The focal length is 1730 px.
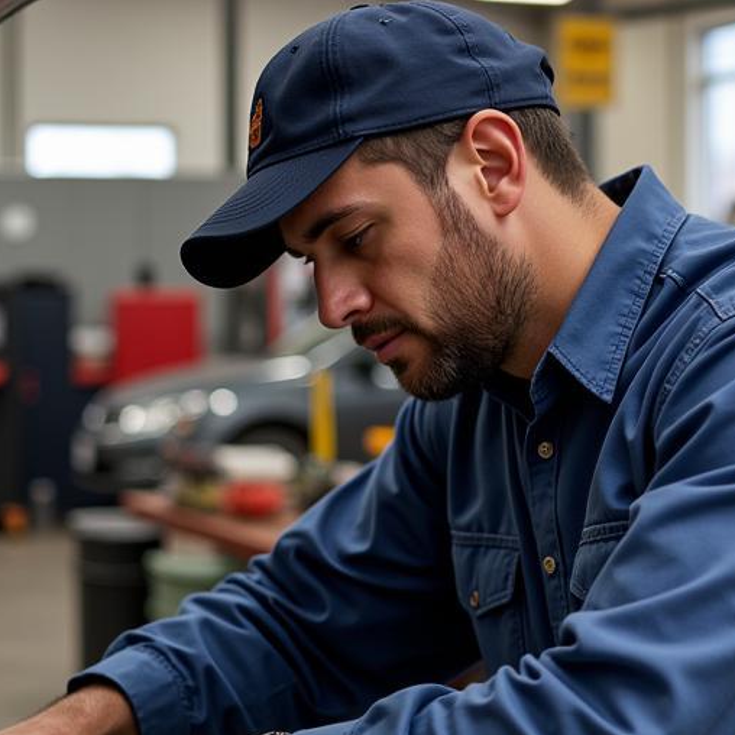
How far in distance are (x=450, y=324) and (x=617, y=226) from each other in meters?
0.16

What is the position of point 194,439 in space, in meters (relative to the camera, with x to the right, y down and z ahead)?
(-0.84, 0.35, 8.36)

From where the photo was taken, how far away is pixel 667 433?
3.76ft

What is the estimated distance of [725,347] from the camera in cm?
117

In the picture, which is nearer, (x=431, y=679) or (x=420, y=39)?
(x=420, y=39)

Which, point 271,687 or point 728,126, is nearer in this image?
point 271,687

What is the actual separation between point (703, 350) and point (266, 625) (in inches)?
23.1

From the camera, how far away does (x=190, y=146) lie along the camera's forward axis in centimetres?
1366

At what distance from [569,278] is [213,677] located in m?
0.48

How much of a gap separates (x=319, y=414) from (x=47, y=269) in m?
5.94

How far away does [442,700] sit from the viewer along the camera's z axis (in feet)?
3.40

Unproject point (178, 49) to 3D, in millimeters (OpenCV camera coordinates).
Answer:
(-1459, -2444, 13606)

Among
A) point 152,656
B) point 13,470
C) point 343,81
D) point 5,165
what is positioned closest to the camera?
point 343,81

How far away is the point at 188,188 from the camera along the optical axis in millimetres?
10833

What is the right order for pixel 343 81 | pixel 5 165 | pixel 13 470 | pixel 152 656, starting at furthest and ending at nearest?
1. pixel 5 165
2. pixel 13 470
3. pixel 152 656
4. pixel 343 81

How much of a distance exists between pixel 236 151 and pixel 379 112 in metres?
9.04

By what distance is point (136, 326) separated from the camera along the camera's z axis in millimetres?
10277

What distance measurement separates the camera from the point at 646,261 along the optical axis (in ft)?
4.38

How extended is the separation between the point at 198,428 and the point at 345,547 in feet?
22.5

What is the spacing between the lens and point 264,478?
479 centimetres

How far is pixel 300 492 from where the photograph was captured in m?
4.86

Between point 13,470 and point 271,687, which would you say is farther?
point 13,470

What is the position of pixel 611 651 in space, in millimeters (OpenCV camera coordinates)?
(140, 163, 983)
